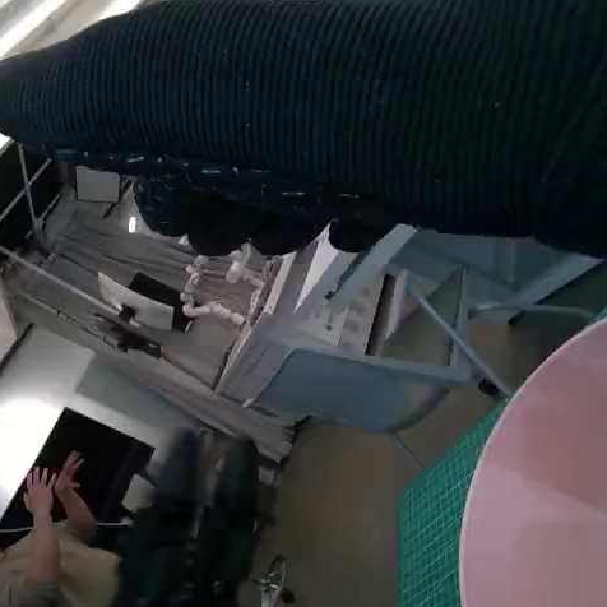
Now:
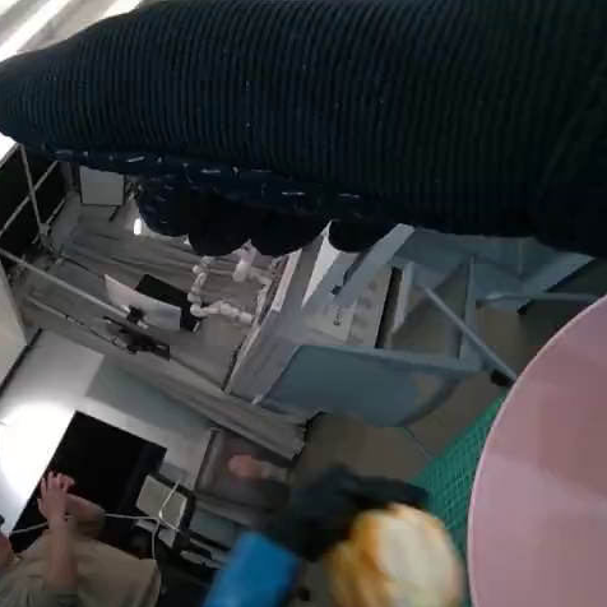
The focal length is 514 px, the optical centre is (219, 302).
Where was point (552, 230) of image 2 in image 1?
on the gripper
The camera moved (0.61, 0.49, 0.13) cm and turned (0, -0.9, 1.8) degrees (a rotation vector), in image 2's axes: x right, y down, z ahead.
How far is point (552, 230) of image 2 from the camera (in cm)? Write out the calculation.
Same point in image 1: it moves with the camera, so can't triangulate
Depth ≈ 6.7 cm
